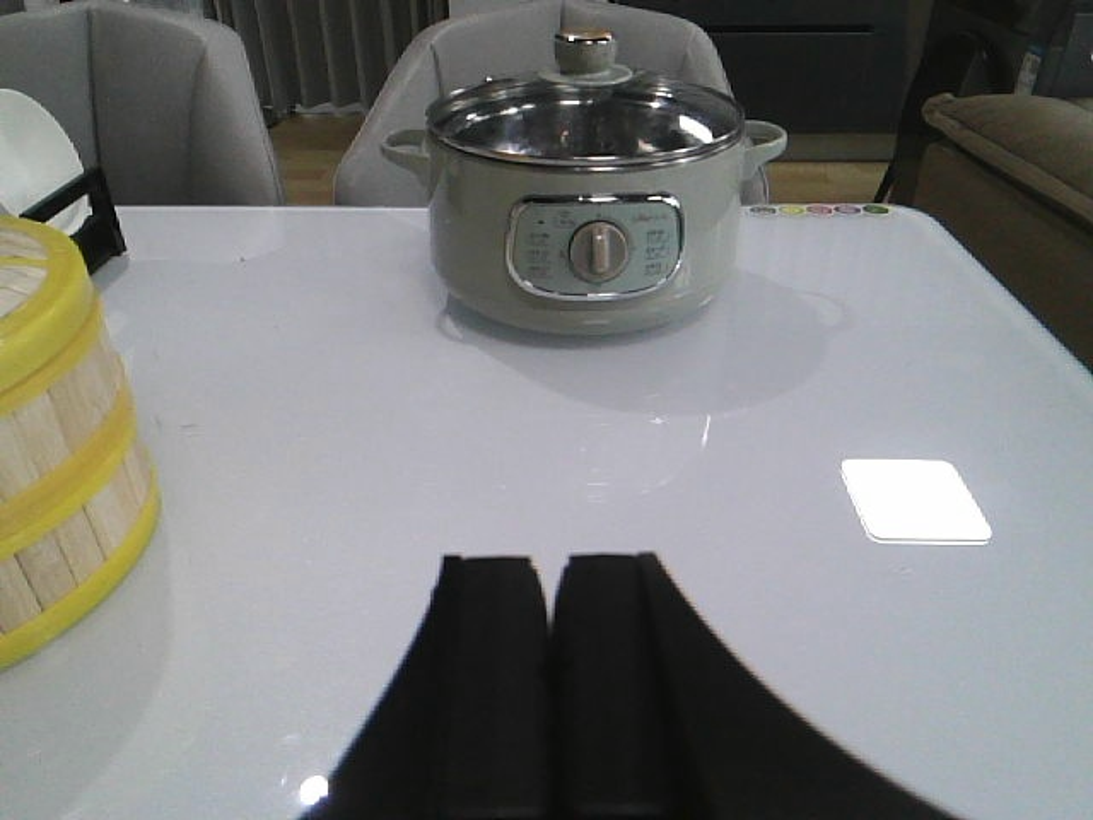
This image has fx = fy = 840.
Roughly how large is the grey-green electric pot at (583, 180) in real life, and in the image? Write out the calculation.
True size ≈ 25.9 cm
Opposite edges: (427, 111), (731, 270)
Size in the image = √((731 - 427)² + (270 - 111)²) = 343 px
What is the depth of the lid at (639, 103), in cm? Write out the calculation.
True size ≈ 21.6 cm
Opposite edges: (463, 90), (741, 111)
Size in the image = √((741 - 463)² + (111 - 90)²) = 279 px
Depth = focal length · true size / size in the image = 840 · 21.6 / 279 = 65.0 cm
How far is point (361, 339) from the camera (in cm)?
64.1
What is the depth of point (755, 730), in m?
0.078
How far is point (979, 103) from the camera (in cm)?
151.3
